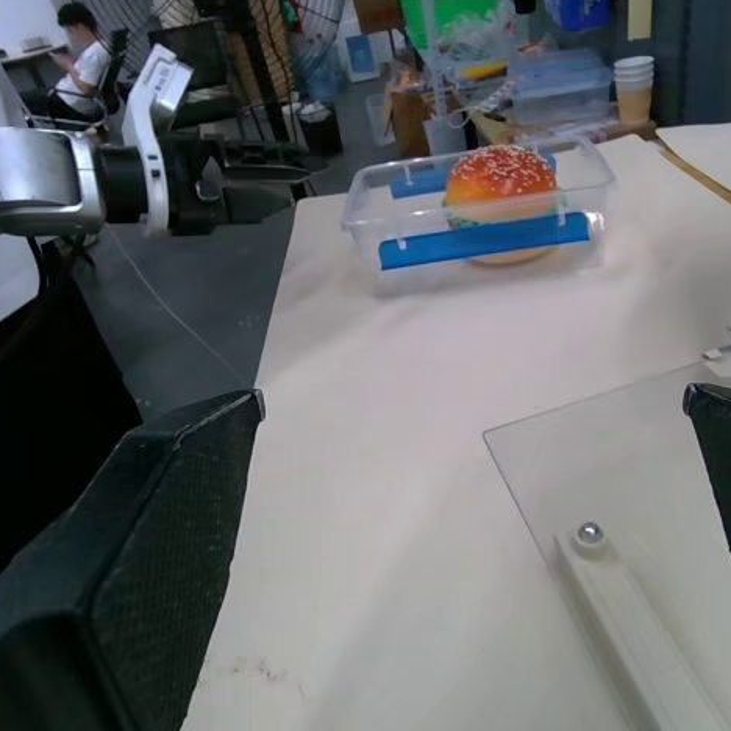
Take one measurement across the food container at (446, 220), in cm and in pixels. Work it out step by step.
Real size ≈ 18.3 cm
Edges: (349, 233), (605, 201)
Size in the image = sqrt((605 - 349)^2 + (233 - 201)^2) = 258 px
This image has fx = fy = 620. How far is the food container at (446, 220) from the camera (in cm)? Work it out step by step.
Distance from the camera = focal length * real size / size in the image = 620 * 18.3 / 258 = 44.0 cm
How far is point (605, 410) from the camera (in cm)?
32.9
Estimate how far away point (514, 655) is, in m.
0.227
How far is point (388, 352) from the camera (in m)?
0.417
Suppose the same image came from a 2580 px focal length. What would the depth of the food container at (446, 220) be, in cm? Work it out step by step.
Distance from the camera = focal length * real size / size in the image = 2580 * 18.3 / 258 = 183.0 cm
